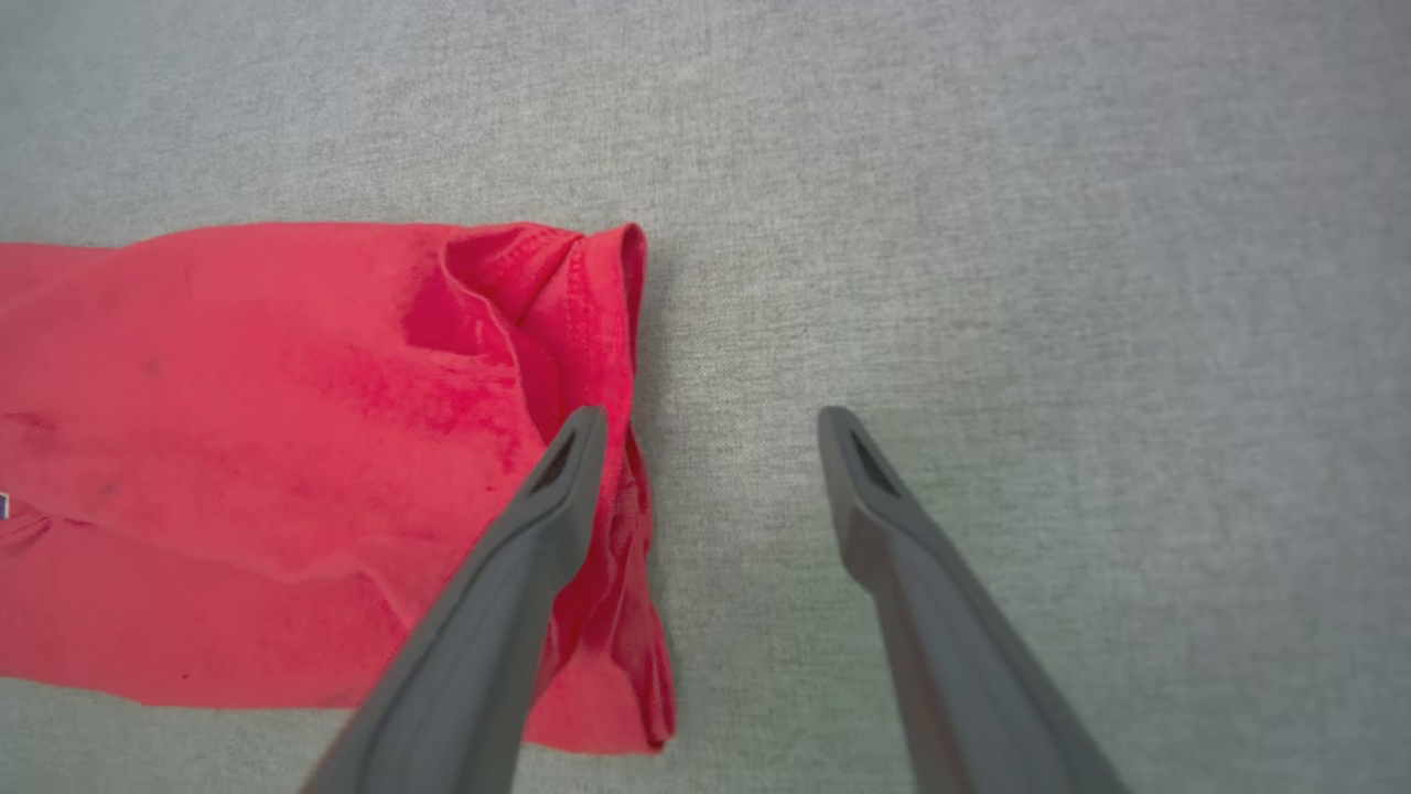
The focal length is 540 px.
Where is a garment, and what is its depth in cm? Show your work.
Position in the image: (291, 387)
Endpoints: (337, 225), (337, 706)
Span in pixels = 706 − 225 = 481 px
Physical span ≈ 13.3 cm
Depth = focal length × physical span ÷ span in pixels = 540 × 13.3 ÷ 481 = 14.9 cm
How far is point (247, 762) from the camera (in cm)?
15.5
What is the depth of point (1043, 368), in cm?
12.4
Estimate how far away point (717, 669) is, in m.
0.13
